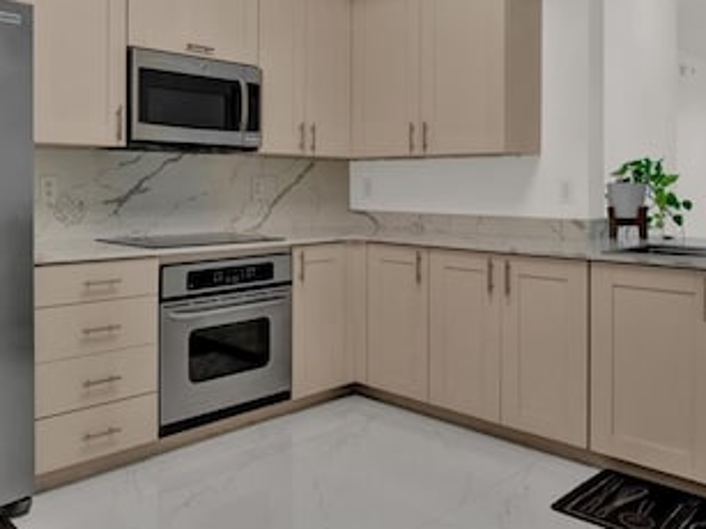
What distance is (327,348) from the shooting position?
3.67 metres

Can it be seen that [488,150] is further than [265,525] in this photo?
Yes

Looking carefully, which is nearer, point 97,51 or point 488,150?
point 97,51

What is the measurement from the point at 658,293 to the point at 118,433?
215cm

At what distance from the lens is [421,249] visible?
11.4 ft

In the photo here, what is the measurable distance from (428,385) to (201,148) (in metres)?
1.59

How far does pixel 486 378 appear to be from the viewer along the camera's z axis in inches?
131

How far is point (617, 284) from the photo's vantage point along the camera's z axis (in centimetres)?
292

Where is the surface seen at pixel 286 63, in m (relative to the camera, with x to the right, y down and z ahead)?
(-0.36, -1.06, 3.56)

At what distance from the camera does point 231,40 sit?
3.27 metres

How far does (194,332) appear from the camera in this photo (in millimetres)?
2997

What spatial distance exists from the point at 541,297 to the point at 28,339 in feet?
6.78

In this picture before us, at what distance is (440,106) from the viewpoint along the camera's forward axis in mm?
3567

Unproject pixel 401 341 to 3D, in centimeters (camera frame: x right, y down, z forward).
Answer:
(22, 37, 362)

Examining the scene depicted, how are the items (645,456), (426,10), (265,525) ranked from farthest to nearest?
(426,10) > (645,456) > (265,525)

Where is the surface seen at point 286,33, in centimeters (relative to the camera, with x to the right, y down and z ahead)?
(-36, -122, 354)

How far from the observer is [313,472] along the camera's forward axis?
286 centimetres

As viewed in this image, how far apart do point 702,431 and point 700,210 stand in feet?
12.7

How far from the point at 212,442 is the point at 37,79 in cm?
171

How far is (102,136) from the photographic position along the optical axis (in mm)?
2801

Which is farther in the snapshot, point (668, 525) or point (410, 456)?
point (410, 456)

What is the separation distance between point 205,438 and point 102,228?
109 centimetres

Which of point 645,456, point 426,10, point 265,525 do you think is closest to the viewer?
point 265,525
